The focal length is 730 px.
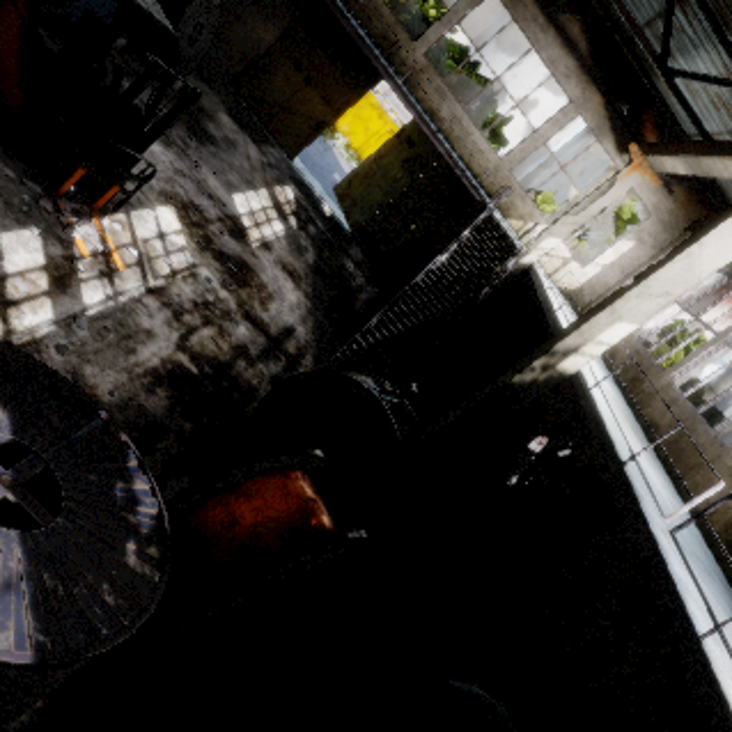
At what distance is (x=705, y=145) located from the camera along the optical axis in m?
13.5

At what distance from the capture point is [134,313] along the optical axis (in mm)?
9983

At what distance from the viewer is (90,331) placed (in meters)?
8.95

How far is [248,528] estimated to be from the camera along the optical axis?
5.89m

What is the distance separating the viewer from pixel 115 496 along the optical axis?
4673mm

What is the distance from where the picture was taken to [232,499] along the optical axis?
5993 millimetres

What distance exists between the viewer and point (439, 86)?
2151 centimetres

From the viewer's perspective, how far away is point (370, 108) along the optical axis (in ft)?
117

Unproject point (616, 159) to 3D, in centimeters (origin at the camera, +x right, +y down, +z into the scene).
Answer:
(746, -607, 2122)

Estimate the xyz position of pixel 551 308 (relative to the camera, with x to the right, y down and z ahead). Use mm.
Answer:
(3659, -1097, 13974)

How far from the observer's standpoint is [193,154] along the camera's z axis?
16.0m
